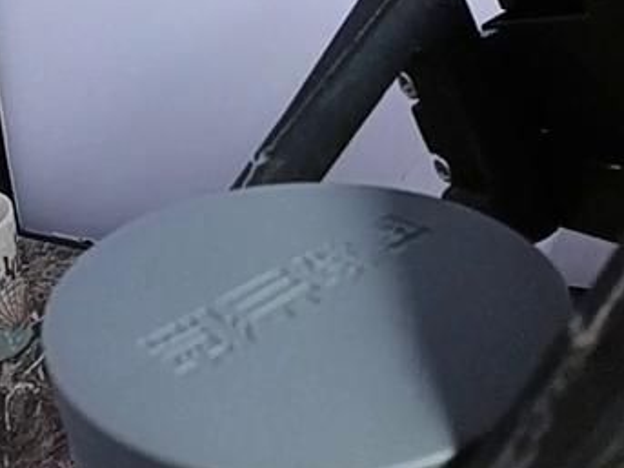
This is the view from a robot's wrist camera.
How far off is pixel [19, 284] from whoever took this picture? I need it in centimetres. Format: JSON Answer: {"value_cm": 51.7}
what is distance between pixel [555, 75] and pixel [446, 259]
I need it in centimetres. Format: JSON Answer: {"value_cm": 6.8}
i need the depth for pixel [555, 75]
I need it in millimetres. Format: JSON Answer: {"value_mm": 114}
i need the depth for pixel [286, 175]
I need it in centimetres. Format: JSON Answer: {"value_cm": 10.6}
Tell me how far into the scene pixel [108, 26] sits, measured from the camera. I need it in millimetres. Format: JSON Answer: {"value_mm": 625}
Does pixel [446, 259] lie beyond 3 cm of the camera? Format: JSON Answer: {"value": true}
